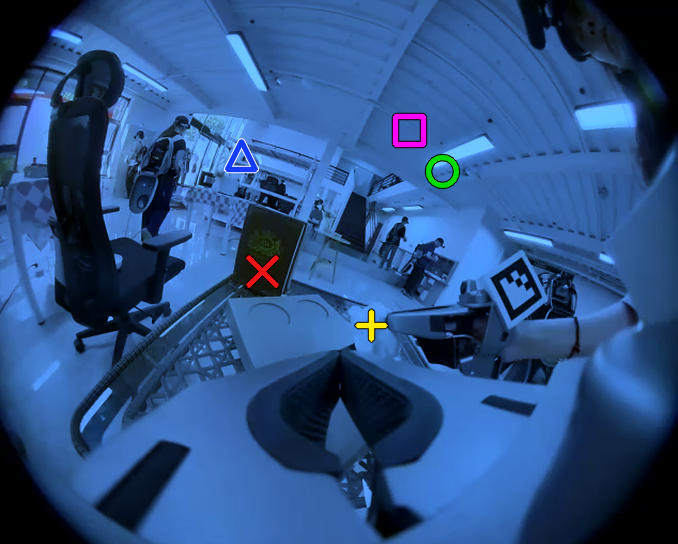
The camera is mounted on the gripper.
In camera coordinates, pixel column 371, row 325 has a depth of 0.20 metres.
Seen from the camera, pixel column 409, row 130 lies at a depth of 2.04 metres.
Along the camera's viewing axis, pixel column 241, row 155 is 2.77 metres out.
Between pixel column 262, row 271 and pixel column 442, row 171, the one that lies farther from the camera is pixel column 442, row 171.
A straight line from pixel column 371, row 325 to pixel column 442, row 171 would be 3.91 metres long.
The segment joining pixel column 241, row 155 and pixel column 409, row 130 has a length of 3.39 metres.
